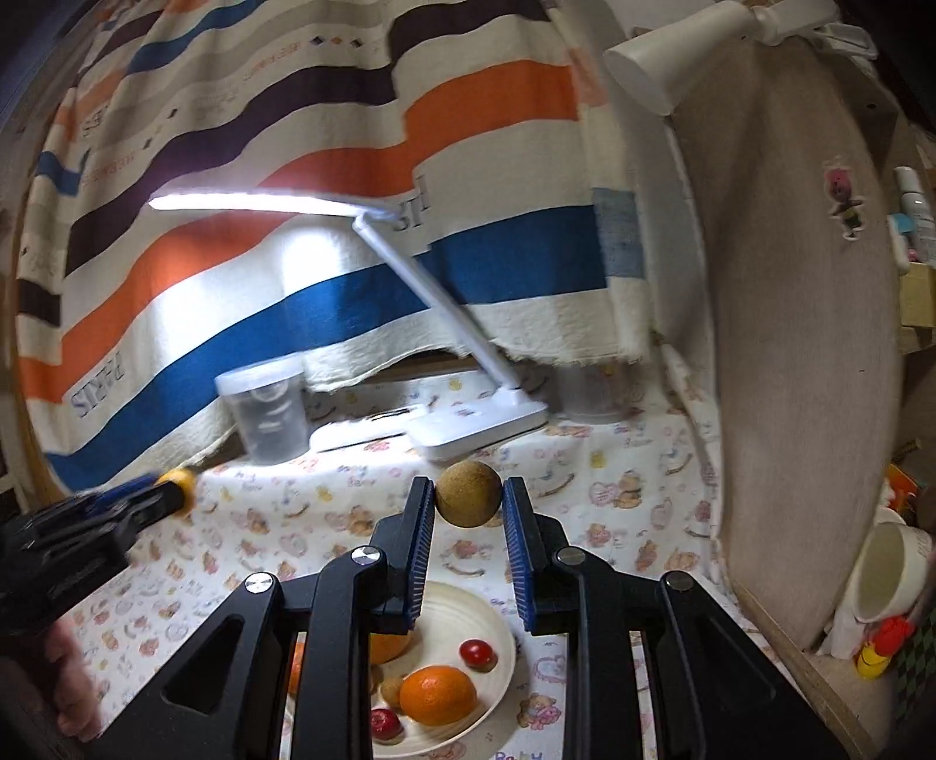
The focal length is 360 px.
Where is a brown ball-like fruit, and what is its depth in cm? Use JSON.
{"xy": [469, 486], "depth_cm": 11.6}
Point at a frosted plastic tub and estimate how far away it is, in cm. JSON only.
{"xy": [261, 394], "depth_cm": 32.2}
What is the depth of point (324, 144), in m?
0.287
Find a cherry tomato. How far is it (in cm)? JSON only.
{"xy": [475, 653], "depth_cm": 22.2}
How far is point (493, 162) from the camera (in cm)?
23.4
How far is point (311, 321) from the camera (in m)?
0.337
